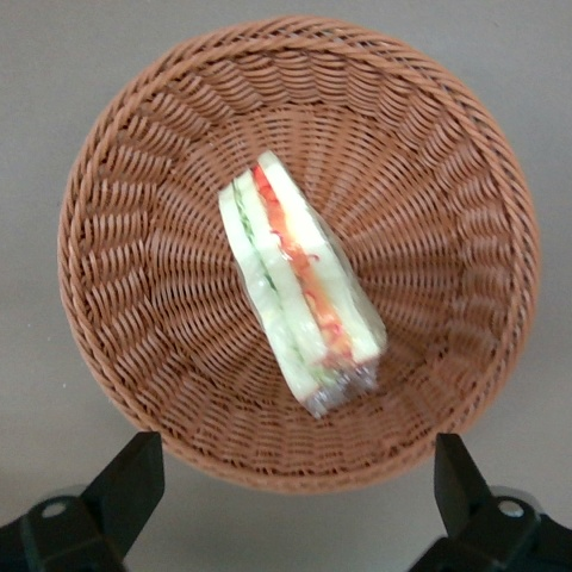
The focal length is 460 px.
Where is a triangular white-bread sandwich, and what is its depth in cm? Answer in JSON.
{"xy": [300, 279], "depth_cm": 23.7}
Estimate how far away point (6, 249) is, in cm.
33.4
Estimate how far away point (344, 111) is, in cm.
29.8
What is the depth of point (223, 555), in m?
0.392
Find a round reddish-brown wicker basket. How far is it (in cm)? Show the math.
Location: (156, 155)
Edges: (166, 56), (429, 452)
Size in pixels = √((429 − 166)² + (452 − 56)²) = 475 px
True size ≈ 28.7 cm
Depth = focal length × true size / size in pixels = 460 × 28.7 / 475 = 27.8 cm
